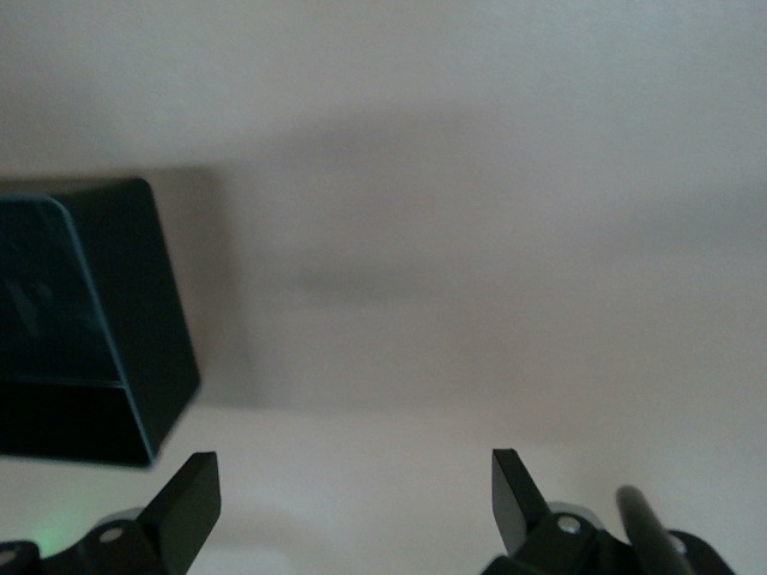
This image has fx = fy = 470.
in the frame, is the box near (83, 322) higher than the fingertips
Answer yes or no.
yes

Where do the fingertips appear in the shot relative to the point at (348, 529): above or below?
above

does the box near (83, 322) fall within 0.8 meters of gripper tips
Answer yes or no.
yes

